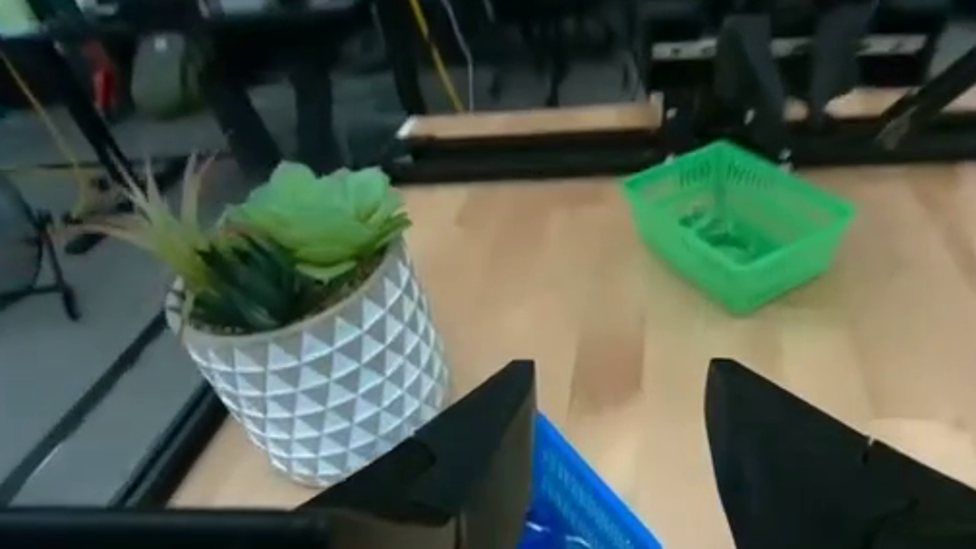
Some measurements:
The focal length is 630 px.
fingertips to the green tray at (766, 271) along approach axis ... 12 in
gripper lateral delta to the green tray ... 5 in right
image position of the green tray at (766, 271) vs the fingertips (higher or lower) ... higher
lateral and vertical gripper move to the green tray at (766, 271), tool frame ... 5 in right, 3 in down
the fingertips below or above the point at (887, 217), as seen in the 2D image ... below
